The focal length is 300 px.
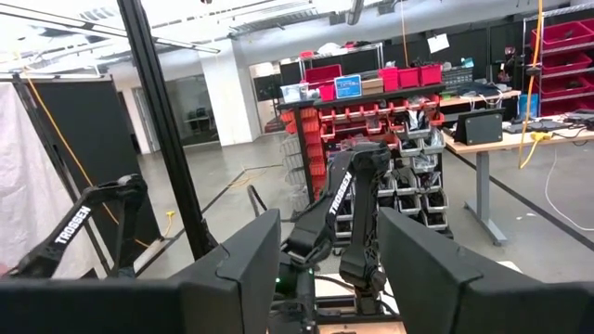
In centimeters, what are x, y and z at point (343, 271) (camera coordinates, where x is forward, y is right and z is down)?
(66.0, 10.0, 22.5)

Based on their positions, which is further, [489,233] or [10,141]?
[489,233]

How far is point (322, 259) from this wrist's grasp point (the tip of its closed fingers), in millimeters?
437

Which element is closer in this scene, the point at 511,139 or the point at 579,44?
the point at 511,139

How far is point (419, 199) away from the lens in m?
2.306

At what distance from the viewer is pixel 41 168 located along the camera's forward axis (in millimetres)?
2115

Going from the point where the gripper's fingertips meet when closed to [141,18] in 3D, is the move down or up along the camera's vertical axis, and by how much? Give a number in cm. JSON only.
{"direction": "up", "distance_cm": 30.0}

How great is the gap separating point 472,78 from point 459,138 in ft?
10.040

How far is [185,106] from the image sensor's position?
5.803 m

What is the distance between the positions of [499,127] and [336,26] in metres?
3.922

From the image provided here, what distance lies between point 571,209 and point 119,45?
5942mm

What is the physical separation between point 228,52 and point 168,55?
43.96 inches

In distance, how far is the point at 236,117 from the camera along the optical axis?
19.055 feet

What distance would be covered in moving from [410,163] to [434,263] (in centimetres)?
230.9

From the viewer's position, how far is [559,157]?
11.661 feet

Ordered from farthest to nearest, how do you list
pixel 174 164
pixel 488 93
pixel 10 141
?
pixel 488 93 → pixel 10 141 → pixel 174 164

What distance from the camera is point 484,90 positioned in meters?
3.978

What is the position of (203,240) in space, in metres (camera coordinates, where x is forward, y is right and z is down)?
(0.680, -0.214, 0.162)

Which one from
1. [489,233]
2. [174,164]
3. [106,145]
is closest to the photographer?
[174,164]

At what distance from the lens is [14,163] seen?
1.950 m

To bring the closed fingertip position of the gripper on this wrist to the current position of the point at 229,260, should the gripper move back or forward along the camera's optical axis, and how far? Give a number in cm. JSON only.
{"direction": "back", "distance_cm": 4.2}

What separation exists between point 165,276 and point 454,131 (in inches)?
102.41

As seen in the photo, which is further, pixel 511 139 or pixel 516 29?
pixel 516 29

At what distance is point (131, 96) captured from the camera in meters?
5.301

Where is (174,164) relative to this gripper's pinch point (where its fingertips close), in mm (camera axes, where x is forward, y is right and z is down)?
(528, -275, -28)

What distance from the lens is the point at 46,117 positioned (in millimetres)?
2223

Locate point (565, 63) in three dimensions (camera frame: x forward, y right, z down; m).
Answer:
(4.206, 3.770, -1.490)
